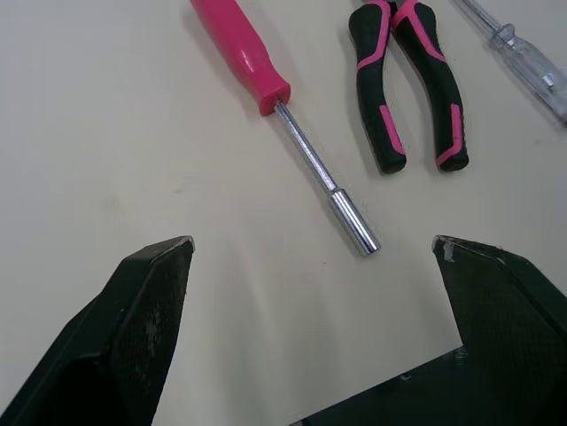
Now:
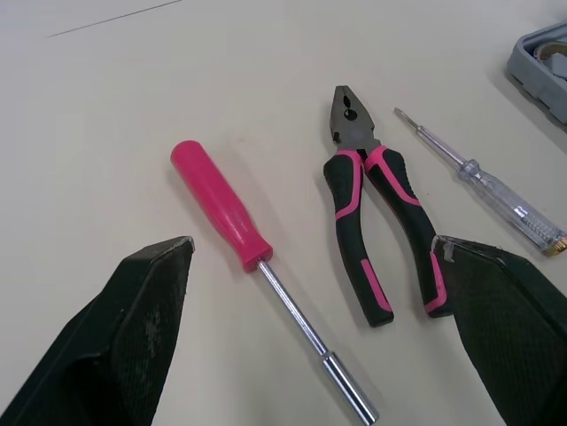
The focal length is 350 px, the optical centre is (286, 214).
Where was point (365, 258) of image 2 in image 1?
[383, 105]
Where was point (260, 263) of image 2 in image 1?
[277, 103]
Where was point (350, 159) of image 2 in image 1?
[379, 8]
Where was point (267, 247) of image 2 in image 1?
[284, 84]
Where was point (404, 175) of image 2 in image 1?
[433, 31]
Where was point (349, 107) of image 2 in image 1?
out of view
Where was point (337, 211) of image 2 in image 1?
[360, 61]
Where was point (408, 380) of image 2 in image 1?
[412, 223]
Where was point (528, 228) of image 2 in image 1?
[553, 98]
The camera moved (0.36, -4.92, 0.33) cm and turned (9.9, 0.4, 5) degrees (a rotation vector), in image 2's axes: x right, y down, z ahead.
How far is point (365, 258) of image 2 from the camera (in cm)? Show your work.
Same point in image 1: (383, 105)
Lens distortion: small
Corrected for the turn = (383, 105) rotated by (-9.9, -0.4, -5) degrees = (370, 161)
Disparity in y = 161 - 258 = -97 px
Pixels from centre = 161 - 214 = -53 px
Depth = (focal length * move down - pixels from centre * move ahead) / disparity = (350 * (-4.92) - (-53) * 0.33) / (-97) = (-1722 - (-17.49)) / (-97) = -1704.51 / (-97) = 17.6 cm
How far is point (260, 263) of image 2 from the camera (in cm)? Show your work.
Same point in image 1: (277, 103)
Lens distortion: small
Corrected for the turn = (277, 103) rotated by (-9.9, -0.4, -5) degrees = (268, 168)
Disparity in y = 168 - 263 = -95 px
Pixels from centre = 168 - 214 = -46 px
Depth = (focal length * move down - pixels from centre * move ahead) / disparity = (350 * (-4.92) - (-46) * 0.33) / (-95) = (-1722 - (-15.18)) / (-95) = -1706.82 / (-95) = 18.0 cm
